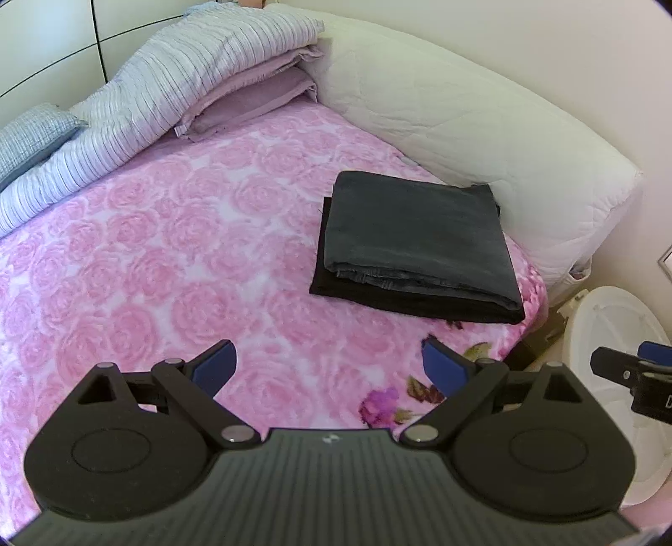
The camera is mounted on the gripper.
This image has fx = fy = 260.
Give me the depth of the spot at pixel (449,305). Use cm.

Approx. 34 centimetres

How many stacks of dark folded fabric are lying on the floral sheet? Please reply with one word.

One

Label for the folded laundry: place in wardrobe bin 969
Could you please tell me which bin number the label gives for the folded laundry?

The label says the folded laundry goes in wardrobe bin 969.

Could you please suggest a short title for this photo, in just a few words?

Folded clothes on a floral bed

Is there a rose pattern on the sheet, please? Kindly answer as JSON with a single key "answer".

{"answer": "yes"}

